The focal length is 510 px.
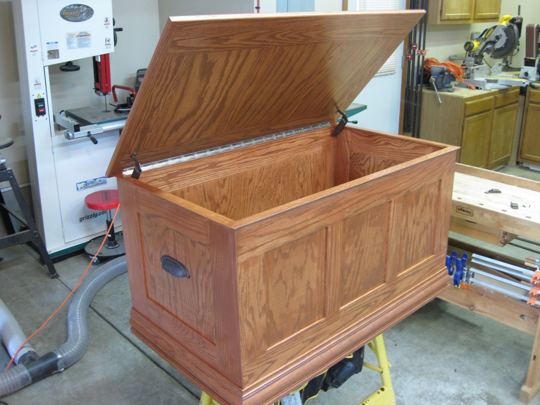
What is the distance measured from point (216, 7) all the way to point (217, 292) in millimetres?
3096

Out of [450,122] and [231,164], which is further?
[450,122]

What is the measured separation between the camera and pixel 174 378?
2.53 meters

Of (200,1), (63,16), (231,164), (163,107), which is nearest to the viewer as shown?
(163,107)

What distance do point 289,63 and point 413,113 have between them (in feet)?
12.6

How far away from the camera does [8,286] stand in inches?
131

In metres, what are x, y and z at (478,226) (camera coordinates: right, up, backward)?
(1.01, -0.12, -2.48)

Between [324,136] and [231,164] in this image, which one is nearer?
[231,164]

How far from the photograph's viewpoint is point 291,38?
1486 mm

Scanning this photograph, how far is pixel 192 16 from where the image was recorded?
1189 millimetres

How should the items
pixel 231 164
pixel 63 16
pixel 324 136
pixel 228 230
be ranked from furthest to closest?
1. pixel 63 16
2. pixel 324 136
3. pixel 231 164
4. pixel 228 230

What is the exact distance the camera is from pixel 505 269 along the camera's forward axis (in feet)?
8.04

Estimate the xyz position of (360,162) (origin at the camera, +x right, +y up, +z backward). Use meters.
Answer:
(0.39, 0.18, -2.24)

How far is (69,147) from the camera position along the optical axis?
341 centimetres

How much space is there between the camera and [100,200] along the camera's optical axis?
3.47 metres

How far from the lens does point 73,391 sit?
2443 mm

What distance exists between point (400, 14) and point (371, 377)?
1714 millimetres

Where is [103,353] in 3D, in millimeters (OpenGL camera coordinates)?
(-882, -799, -2717)

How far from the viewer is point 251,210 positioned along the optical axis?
2.09 meters

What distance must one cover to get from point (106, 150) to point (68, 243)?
2.35 feet

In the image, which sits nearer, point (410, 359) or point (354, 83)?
point (354, 83)

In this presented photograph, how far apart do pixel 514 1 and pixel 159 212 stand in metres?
5.91

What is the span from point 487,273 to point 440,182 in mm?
924
